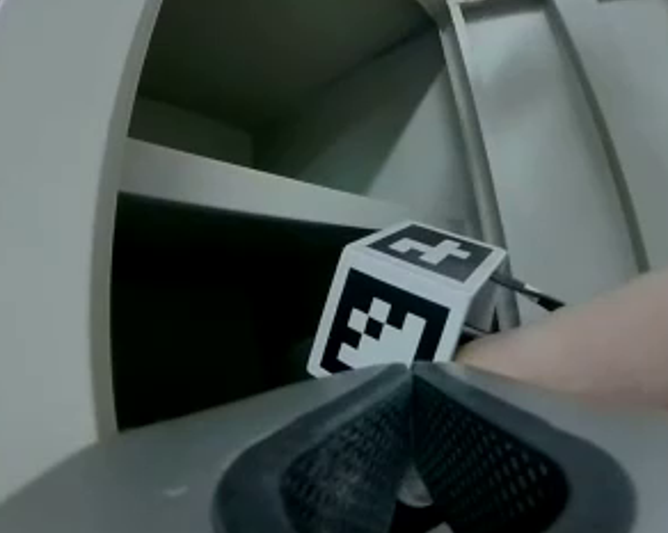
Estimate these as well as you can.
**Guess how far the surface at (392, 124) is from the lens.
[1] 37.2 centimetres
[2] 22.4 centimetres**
1

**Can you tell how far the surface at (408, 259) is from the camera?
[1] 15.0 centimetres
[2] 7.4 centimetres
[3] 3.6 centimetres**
1

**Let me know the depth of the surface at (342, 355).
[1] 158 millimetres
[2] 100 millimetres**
1

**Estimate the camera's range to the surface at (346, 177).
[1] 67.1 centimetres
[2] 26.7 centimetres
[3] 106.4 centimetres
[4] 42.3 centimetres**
4

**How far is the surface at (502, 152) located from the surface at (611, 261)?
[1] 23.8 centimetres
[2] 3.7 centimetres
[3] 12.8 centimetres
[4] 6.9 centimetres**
3

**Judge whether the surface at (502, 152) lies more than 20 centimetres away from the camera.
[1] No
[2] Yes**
2

